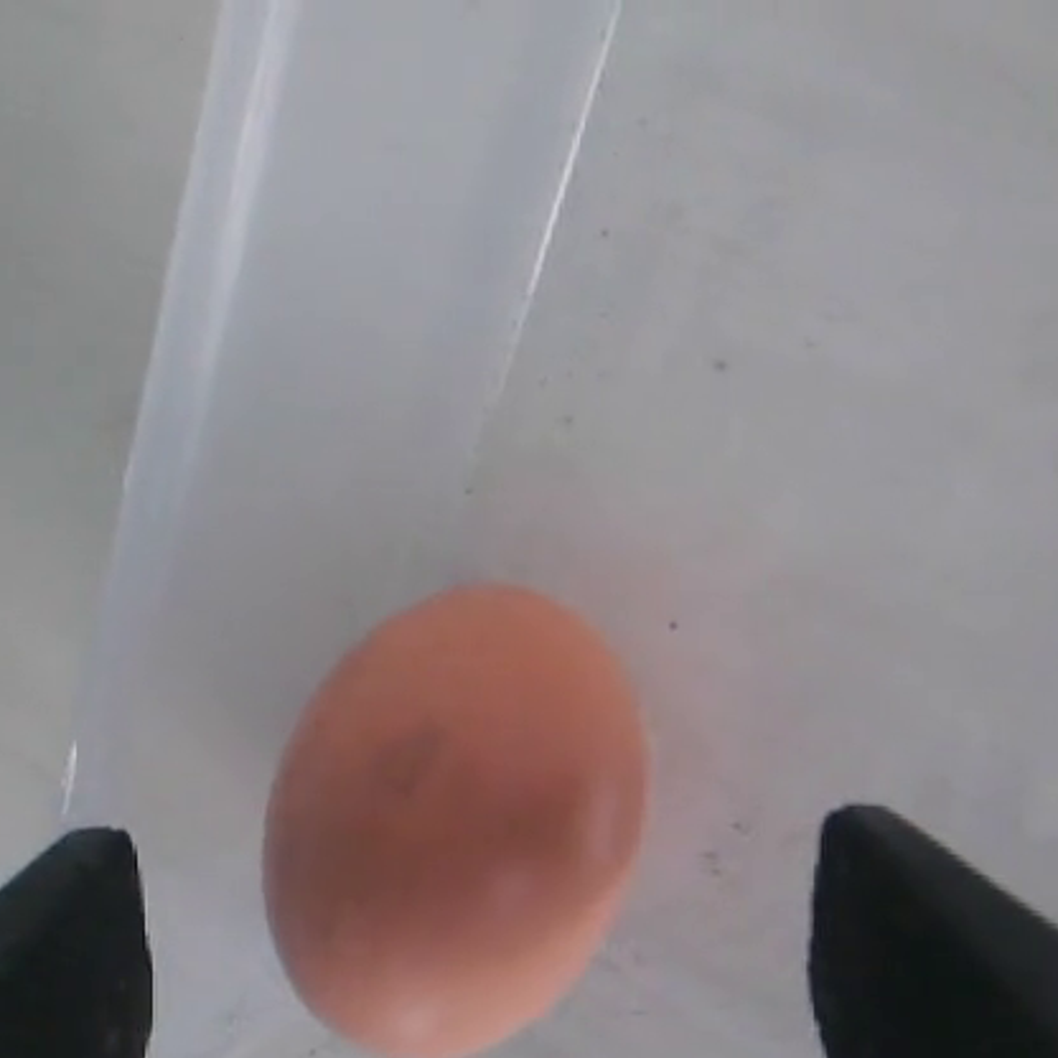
<question>Tell me the width of the brown egg in the real world.</question>
<answer>roughly 4.1 cm</answer>
<question>What distance separates the brown egg from the camera?</question>
<answer>roughly 13.0 cm</answer>
